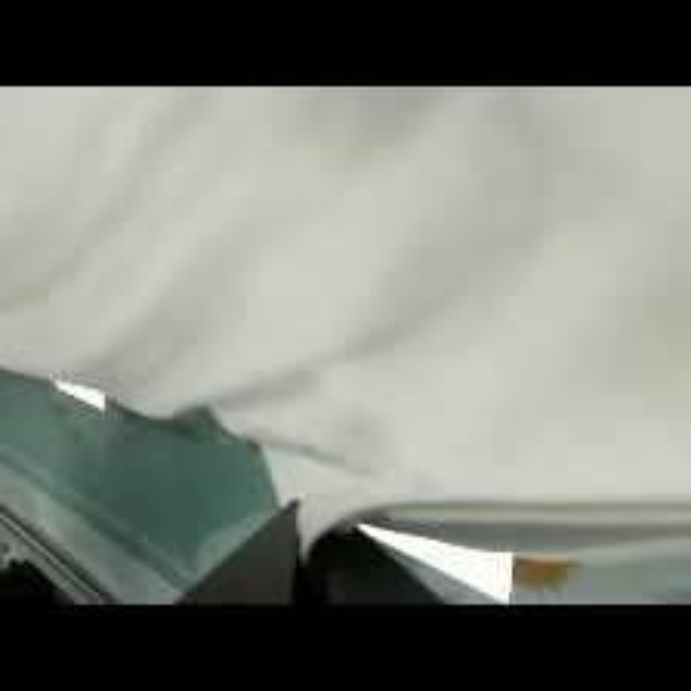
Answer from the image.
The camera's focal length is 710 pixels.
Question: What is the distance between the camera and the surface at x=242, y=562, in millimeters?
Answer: 149 millimeters

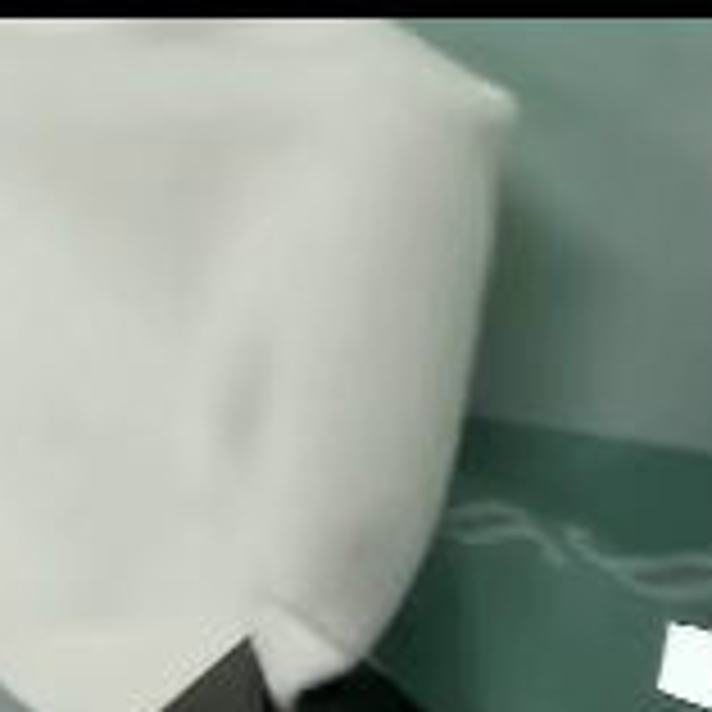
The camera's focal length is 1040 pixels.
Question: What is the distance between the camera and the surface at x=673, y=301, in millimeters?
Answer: 144 millimeters

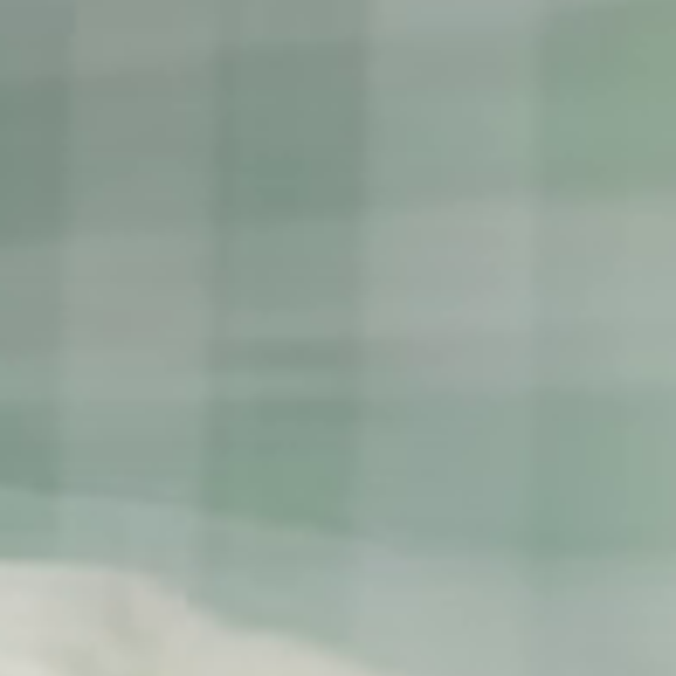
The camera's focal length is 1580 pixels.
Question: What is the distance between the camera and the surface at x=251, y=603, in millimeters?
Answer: 372 millimeters

